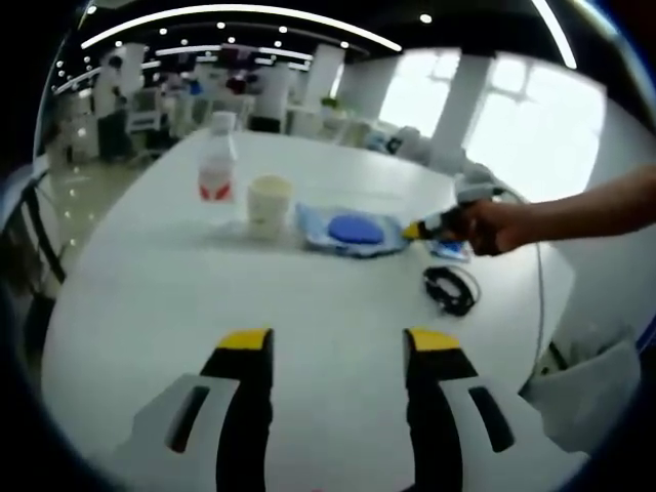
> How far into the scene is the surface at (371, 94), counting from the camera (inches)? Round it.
Looks like 161 inches.
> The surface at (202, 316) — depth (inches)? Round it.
About 7 inches.
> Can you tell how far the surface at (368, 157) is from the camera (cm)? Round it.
I'd say 97 centimeters.
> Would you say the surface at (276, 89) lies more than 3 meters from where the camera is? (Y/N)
N
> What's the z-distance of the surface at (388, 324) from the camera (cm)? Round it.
The camera is 25 centimeters from the surface at (388, 324).
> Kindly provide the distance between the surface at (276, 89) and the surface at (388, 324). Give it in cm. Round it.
Just about 258 centimeters.
